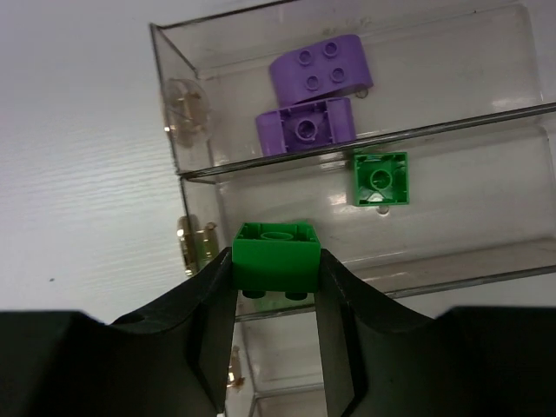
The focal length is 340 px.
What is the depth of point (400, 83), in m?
0.224
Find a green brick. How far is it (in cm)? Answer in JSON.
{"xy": [380, 173], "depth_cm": 21.1}
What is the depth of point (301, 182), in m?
0.233
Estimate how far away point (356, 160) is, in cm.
20.8
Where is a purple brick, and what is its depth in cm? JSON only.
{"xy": [327, 69], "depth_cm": 20.7}
